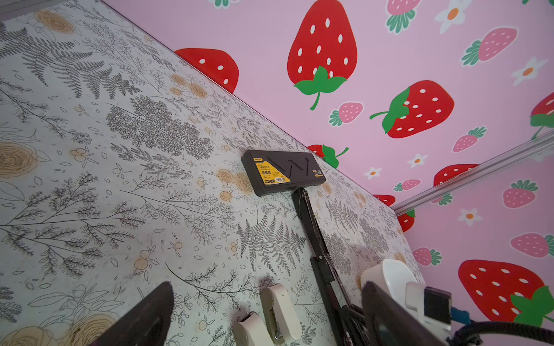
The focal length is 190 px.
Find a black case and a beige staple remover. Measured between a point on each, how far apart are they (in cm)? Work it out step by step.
Black case: at (297, 165), depth ≈ 47.4 cm
Beige staple remover: at (281, 319), depth ≈ 24.9 cm
Offset across the image ≈ 20.8 cm
Depth offset = 47.4 - 24.9 = 22.5 cm
Straight-line distance = √(offset across the image² + depth offset²) = √(20.8² + 22.5²) = 30.6 cm
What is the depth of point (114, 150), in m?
0.26
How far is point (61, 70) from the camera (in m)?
0.26
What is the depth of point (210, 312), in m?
0.23
